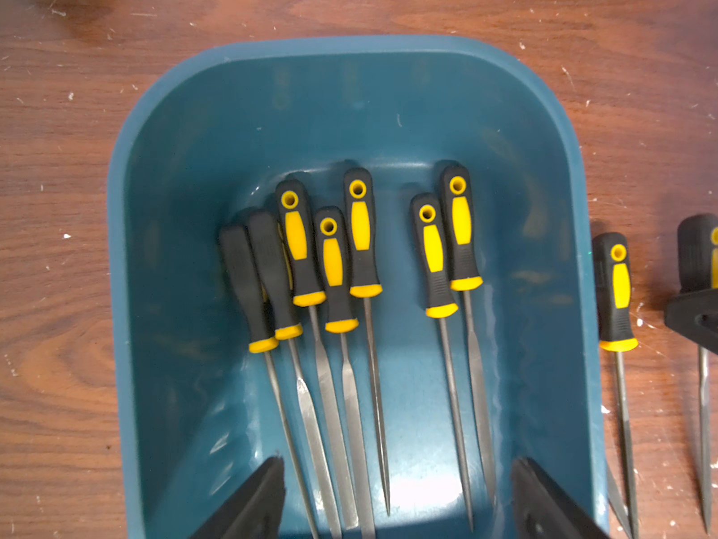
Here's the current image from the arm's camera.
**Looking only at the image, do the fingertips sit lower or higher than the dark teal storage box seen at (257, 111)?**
The fingertips are lower in the image.

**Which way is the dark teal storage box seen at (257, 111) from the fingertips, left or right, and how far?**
0.055 meters left to line up with the dark teal storage box seen at (257, 111).

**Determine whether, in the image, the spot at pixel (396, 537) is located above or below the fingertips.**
The spot at pixel (396, 537) appears below the fingertips in the image.

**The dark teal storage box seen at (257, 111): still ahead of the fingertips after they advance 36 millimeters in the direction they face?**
yep

